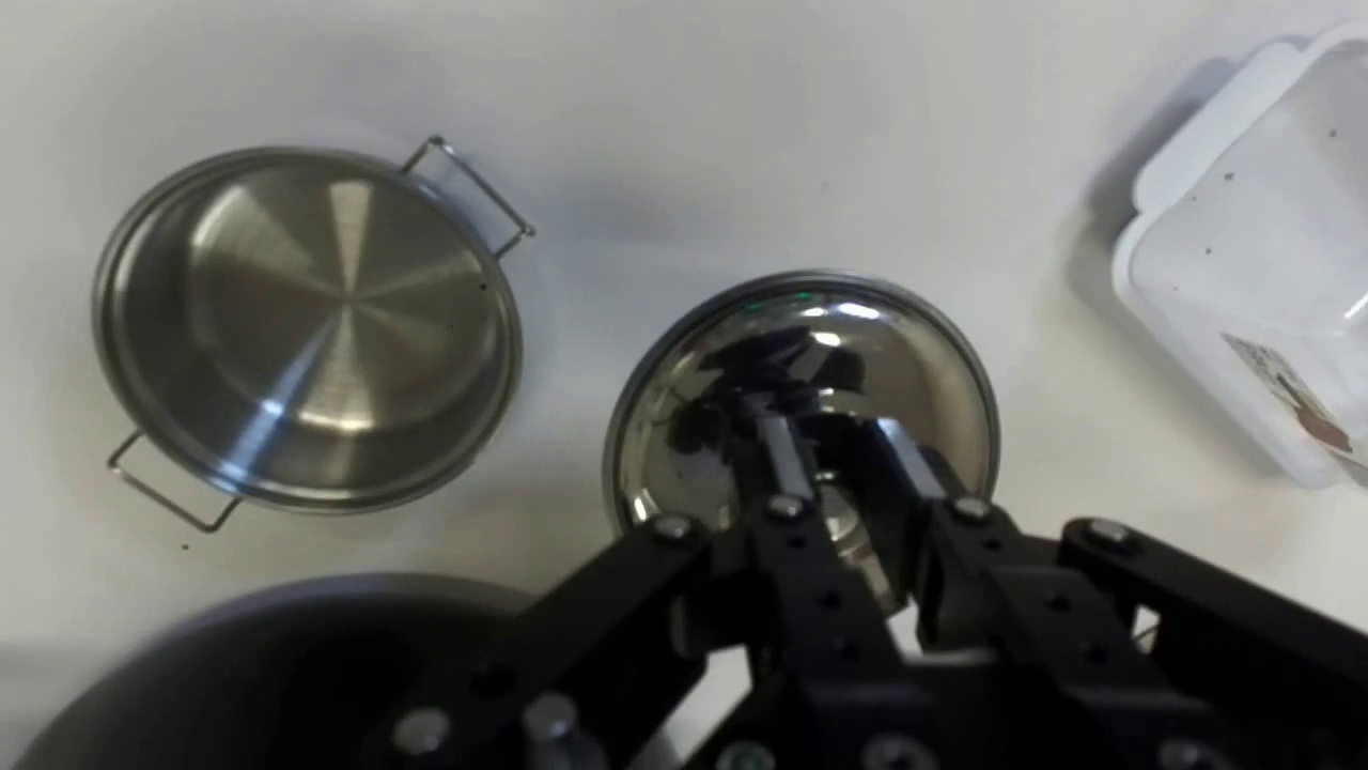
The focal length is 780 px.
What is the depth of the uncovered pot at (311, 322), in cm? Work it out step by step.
Actual size ≈ 10.2 cm
Opposite edges: (307, 149), (307, 508)
Size in the image = 508 − 149 = 359 px
Depth = focal length × actual size ÷ size in the image = 780 × 10.2 ÷ 359 = 22.2 cm
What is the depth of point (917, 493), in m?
0.137
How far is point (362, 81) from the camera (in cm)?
21.0
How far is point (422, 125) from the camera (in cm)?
21.7
